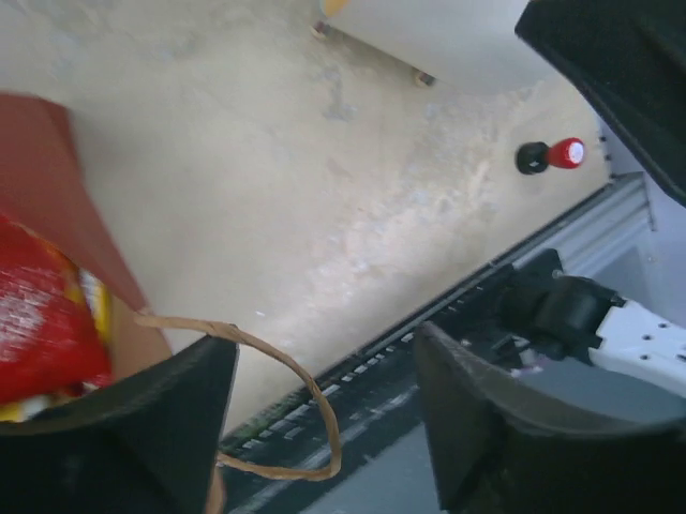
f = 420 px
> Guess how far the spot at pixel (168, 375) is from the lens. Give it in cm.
9
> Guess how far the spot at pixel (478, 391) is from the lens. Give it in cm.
8
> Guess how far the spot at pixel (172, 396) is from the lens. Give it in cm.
9
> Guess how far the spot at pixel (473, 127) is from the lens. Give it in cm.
50
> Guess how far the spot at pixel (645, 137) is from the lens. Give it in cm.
12
